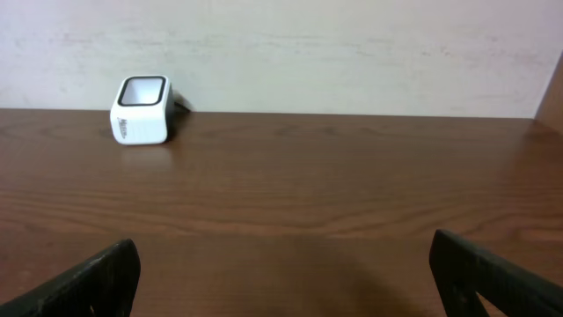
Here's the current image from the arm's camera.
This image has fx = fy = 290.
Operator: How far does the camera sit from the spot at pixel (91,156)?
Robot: 45.1 centimetres.
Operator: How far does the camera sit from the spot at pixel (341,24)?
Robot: 50.6 centimetres.
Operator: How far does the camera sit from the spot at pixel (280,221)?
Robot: 33.1 centimetres.
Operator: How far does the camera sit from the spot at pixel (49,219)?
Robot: 33.1 centimetres.
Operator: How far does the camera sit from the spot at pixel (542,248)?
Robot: 29.7 centimetres.
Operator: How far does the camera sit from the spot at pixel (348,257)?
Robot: 28.8 centimetres.
